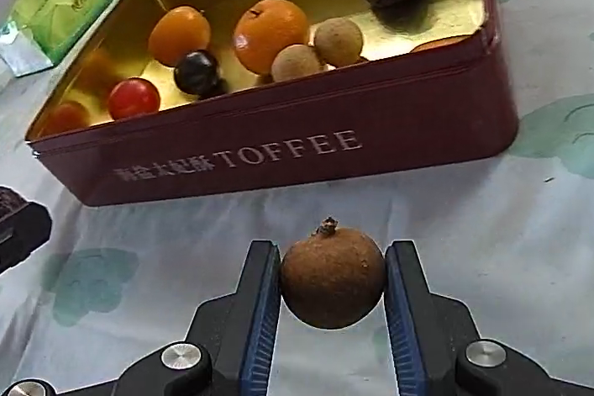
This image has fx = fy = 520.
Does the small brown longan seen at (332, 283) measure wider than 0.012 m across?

Yes.

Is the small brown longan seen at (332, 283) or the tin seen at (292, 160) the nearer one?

It looks like the small brown longan is nearer.

